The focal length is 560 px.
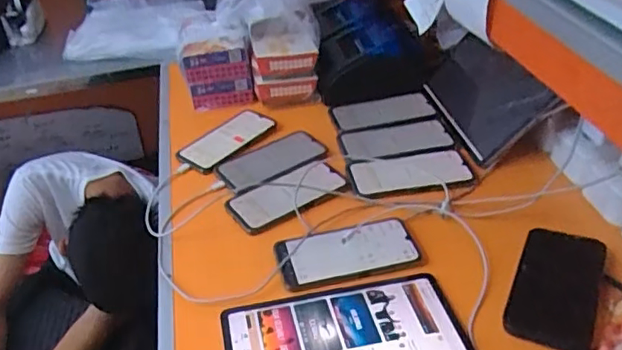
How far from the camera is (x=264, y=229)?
760 mm

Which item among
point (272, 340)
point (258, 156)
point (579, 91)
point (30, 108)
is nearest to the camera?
point (579, 91)

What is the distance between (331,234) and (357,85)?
0.347 m

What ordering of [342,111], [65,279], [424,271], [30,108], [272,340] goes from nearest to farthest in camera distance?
1. [272,340]
2. [424,271]
3. [342,111]
4. [65,279]
5. [30,108]

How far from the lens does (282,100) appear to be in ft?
3.305

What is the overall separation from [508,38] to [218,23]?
1.932ft

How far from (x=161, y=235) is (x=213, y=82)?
350mm

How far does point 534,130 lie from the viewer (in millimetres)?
813

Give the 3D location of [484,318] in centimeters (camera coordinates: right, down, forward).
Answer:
(18.4, 15.5, 63.8)

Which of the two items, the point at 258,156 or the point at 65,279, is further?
the point at 65,279

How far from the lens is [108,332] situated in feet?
3.254

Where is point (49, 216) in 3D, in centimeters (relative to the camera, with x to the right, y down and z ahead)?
(-54.2, 8.6, 110.6)

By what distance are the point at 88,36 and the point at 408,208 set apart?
82.3cm

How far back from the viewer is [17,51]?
124.9 cm

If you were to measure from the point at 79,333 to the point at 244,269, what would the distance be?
0.478 m

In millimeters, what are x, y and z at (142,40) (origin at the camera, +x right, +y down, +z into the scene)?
(-366, -292, 1181)

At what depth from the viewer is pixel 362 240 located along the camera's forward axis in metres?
0.732

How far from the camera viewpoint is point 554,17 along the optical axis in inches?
20.46

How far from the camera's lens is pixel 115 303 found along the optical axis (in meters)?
0.999

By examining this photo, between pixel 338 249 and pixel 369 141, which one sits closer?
pixel 338 249

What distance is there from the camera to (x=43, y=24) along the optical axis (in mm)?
1252

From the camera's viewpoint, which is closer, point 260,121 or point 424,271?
point 424,271

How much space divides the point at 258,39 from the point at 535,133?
1.630 feet
